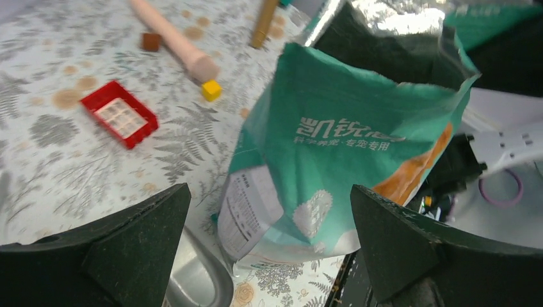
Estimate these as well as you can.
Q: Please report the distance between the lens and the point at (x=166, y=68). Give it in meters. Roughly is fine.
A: 0.51 meters
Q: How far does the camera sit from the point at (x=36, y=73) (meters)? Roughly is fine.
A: 0.45 meters
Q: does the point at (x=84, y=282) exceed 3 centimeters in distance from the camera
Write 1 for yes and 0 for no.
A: 1
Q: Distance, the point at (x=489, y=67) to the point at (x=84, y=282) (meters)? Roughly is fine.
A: 0.25 meters
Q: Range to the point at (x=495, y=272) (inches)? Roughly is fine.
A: 2 inches
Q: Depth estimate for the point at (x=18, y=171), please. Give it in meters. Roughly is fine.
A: 0.38 meters
